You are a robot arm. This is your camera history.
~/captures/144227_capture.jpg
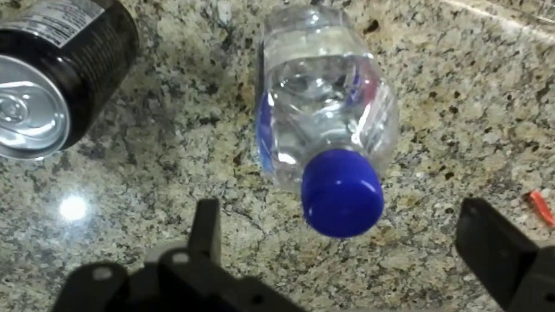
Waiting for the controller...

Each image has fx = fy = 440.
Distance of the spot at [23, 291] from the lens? 443 mm
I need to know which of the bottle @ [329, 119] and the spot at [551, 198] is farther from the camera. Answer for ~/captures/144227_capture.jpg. The spot at [551, 198]
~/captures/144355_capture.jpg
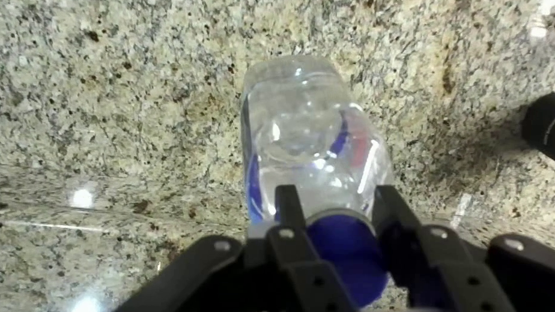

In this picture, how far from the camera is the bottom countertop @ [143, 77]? 461 mm
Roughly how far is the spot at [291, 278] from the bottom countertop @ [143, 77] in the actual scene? 406 mm
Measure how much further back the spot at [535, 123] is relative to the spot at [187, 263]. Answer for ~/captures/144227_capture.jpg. 242 mm
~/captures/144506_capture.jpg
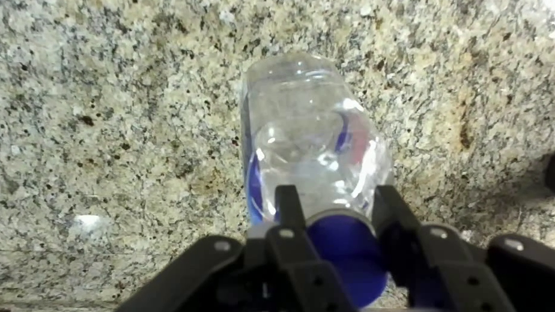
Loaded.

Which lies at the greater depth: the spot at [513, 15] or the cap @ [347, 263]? The spot at [513, 15]
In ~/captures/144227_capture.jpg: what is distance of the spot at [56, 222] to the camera 394 mm
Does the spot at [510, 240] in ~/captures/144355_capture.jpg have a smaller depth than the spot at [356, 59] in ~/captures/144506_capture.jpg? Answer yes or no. Yes
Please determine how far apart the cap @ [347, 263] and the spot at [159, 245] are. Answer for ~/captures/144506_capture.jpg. 370 mm
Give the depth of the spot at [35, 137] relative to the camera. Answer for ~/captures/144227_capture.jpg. 212 mm
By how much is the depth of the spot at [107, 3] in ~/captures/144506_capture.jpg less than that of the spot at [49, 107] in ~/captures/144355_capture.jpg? 95 mm
